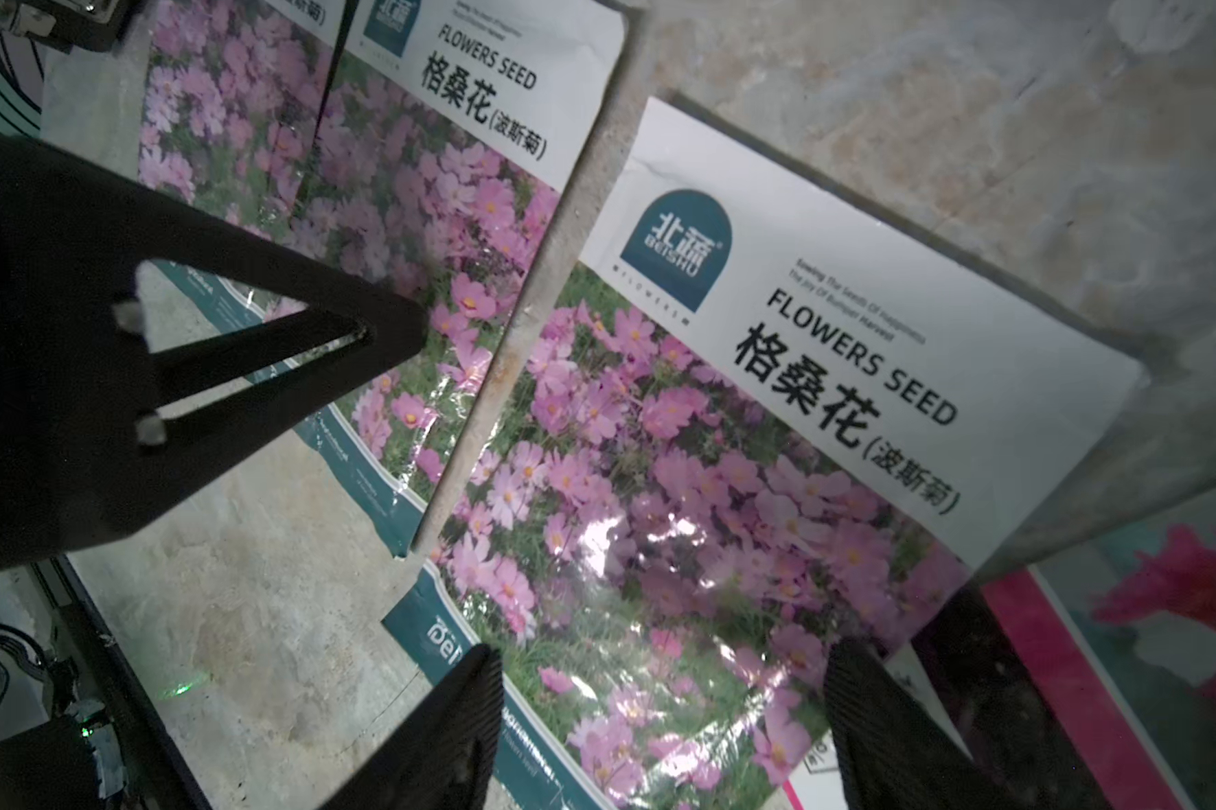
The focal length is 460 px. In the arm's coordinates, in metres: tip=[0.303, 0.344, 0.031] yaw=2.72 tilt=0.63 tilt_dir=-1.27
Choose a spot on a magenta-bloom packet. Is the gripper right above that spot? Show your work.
Magenta-bloom packet: at (1195, 601)
Where the gripper would land: (690, 620)
Error right in the image ~ 0.089 m
Error up in the image ~ 0.020 m
Image right, in the arm's axes = (cos(yaw), sin(yaw)) = (cos(2.72), sin(2.72)) = (-0.912, 0.409)
Image up, in the arm's axes = (-sin(yaw), cos(yaw)) = (-0.409, -0.912)
Move = error right * image right + error up * image up = 0.089 * (-0.912, 0.409) + 0.020 * (-0.409, -0.912) = (-0.089, 0.018) m
Goal = tip + move = (0.303, 0.344) + (-0.089, 0.018) = (0.214, 0.362) m
Length of the move = sqrt((-0.089)**2 + 0.018**2) = 0.091 m
Lined up (within 0.02 m)? 0.091 >= 0.02, so no
